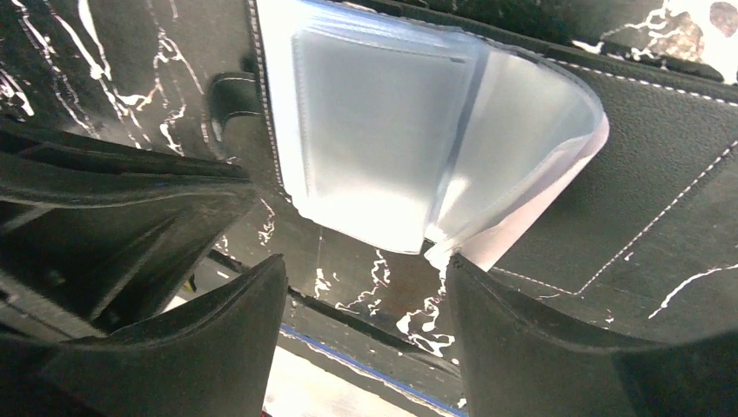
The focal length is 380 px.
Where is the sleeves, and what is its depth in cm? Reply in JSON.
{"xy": [374, 130], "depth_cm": 13.9}
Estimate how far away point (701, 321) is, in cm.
15.4
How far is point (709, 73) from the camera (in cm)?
9.7
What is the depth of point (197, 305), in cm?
9.2
